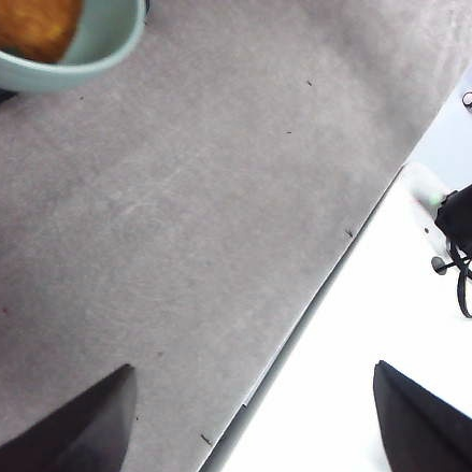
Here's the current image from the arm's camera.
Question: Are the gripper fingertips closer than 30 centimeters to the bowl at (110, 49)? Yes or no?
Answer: Yes

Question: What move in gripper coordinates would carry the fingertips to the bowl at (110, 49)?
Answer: Left 8.7 centimeters / up 8.5 centimeters / forward 20.8 centimeters

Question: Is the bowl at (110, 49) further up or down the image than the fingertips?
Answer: Up

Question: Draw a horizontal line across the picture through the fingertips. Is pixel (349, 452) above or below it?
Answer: Below

